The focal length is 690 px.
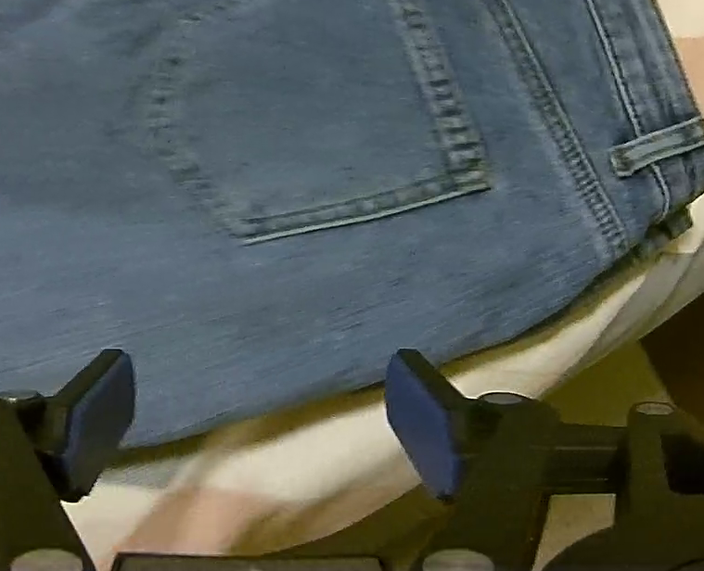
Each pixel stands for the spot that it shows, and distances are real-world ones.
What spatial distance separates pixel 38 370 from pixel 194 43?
0.149 metres

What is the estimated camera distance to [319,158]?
26.7 centimetres

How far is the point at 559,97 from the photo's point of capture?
27.4 cm

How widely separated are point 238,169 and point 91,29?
0.311ft

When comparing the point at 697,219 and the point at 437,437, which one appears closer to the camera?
the point at 437,437

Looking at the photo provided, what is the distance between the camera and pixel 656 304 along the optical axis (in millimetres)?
315

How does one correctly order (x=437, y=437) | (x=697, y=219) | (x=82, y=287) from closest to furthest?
(x=437, y=437) → (x=82, y=287) → (x=697, y=219)

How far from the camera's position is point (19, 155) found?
0.266 metres

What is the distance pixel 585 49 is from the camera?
0.275 m

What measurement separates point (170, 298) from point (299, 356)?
53 millimetres

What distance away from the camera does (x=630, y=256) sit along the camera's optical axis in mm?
286

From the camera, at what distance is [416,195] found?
10.43 inches

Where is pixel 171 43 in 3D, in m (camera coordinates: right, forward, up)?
(-0.076, 0.276, 0.103)

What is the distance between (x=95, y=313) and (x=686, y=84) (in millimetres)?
262

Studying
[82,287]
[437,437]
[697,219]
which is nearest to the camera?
[437,437]

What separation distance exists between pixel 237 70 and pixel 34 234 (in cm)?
10.7

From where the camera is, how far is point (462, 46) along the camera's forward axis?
271 mm

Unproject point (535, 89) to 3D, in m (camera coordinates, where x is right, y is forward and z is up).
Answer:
(0.078, 0.273, 0.079)

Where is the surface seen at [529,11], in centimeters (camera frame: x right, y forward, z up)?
(8.0, 28.0, 11.7)

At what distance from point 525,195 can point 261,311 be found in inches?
4.41

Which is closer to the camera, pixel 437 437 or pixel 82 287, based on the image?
pixel 437 437

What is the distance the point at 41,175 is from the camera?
0.871ft
